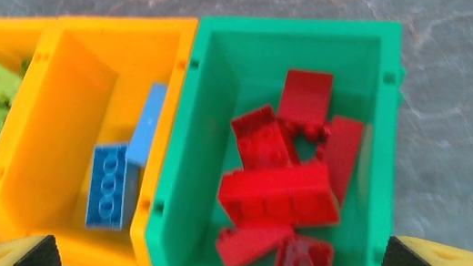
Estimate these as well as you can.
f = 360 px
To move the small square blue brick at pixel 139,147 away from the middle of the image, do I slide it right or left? Left
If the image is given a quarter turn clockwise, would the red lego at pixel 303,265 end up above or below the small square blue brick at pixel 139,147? Below
